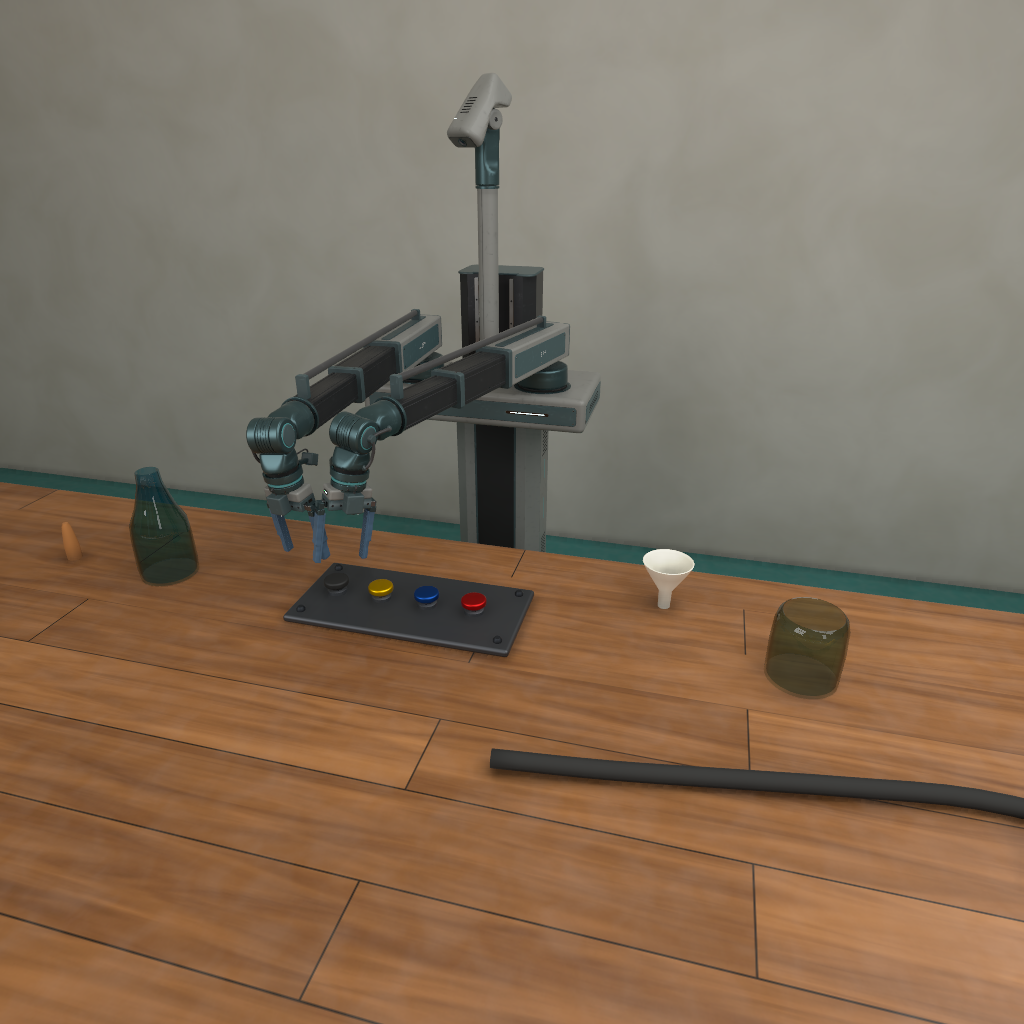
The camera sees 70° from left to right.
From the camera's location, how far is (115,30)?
110.58 inches

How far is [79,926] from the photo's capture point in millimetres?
809

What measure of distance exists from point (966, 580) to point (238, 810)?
2.886m

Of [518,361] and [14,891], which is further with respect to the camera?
[518,361]

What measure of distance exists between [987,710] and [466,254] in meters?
2.329

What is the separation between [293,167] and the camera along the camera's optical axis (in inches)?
112.65

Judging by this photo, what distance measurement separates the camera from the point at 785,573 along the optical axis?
2.987 m

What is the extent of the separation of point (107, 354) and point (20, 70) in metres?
1.155

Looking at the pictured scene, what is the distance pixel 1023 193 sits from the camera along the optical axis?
231.2 centimetres

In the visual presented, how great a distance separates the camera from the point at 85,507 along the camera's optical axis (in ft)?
5.733

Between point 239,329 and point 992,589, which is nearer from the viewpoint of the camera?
point 992,589

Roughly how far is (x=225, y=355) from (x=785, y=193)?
238.4 cm

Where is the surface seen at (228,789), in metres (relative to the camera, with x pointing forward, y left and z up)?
(0.981, 0.378, -0.370)

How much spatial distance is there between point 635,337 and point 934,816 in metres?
2.145

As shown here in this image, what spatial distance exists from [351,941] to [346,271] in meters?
2.672

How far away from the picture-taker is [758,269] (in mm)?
2598

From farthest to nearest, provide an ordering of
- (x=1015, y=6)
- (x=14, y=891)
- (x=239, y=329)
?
1. (x=239, y=329)
2. (x=1015, y=6)
3. (x=14, y=891)

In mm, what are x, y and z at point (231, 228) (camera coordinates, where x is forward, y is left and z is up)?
(3035, 1156, 1168)

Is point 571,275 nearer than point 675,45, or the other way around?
point 675,45

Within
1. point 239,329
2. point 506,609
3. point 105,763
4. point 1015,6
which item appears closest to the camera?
point 105,763

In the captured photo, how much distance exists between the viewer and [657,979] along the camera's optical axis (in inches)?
29.84

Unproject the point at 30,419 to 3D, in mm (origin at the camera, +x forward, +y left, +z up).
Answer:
(3760, 2458, 472)

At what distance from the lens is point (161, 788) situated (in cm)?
98.3
